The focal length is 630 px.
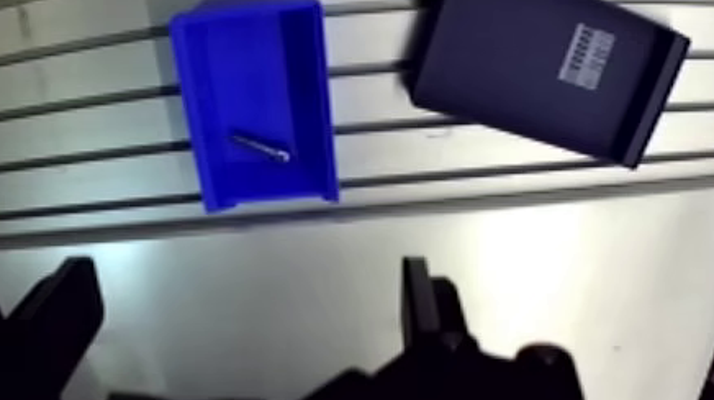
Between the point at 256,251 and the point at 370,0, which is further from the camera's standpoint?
the point at 256,251

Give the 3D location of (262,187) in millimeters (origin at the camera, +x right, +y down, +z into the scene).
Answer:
(-76, -10, 504)

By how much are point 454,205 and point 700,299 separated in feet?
1.02

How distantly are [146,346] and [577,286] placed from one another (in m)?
0.44

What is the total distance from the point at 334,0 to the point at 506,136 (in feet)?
0.60

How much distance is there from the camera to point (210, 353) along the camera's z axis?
2.000ft

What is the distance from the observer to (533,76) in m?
0.49

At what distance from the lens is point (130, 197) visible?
21.14 inches

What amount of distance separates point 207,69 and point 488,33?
0.22 m

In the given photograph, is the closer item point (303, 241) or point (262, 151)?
point (262, 151)

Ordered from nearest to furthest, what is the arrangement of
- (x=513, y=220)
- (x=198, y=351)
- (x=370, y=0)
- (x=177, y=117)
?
(x=370, y=0) → (x=177, y=117) → (x=513, y=220) → (x=198, y=351)

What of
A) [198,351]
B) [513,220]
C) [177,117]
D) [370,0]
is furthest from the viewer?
[198,351]

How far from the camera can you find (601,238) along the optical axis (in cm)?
56.1

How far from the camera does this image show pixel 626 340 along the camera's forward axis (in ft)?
2.05

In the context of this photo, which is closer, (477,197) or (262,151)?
(262,151)

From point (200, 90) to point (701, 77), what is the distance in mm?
429

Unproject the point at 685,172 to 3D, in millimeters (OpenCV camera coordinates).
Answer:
(315, -26, 544)

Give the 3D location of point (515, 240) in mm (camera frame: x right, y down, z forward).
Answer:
(143, 36, 558)

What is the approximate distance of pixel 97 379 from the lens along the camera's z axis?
0.63m

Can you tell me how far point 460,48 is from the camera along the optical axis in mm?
477

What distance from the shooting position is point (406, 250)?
1.832 ft

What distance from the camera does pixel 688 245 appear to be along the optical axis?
57.0cm

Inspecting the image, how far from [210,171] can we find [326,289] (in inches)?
6.94
